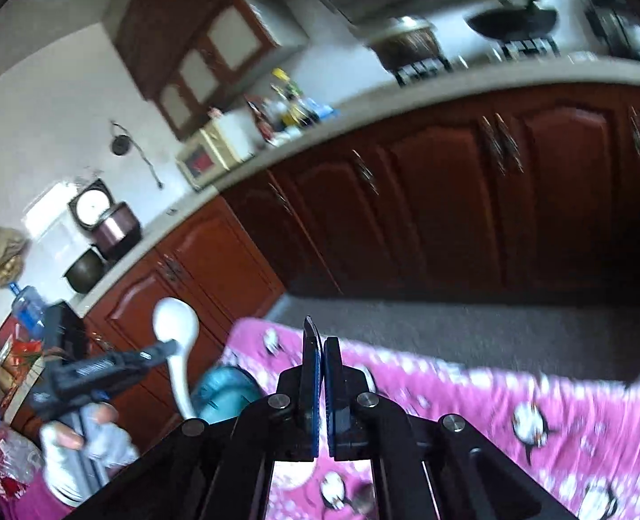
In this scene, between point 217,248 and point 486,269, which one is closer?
point 486,269

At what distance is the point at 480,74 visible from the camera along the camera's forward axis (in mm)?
442

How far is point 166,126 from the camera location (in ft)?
5.012

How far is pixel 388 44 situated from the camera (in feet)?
2.093

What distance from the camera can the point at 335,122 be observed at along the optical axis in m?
0.736

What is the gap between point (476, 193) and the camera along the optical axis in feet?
2.198

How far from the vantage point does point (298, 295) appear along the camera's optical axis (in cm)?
154.8

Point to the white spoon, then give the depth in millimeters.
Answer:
[176, 316], 261 millimeters

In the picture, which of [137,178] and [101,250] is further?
[137,178]

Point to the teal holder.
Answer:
(223,392)

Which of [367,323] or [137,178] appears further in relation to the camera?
[137,178]

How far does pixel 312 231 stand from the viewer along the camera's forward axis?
113.1cm

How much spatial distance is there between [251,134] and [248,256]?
0.698 meters

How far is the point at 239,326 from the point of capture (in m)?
0.527

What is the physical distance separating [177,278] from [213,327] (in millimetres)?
296

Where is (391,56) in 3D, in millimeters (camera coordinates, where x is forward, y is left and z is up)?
(676, -226, 648)

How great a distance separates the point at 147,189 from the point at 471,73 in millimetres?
1745

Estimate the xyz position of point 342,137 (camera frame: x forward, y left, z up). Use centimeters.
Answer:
(77.6, -6.9, 37.1)

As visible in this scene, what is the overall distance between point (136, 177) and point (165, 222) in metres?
0.648
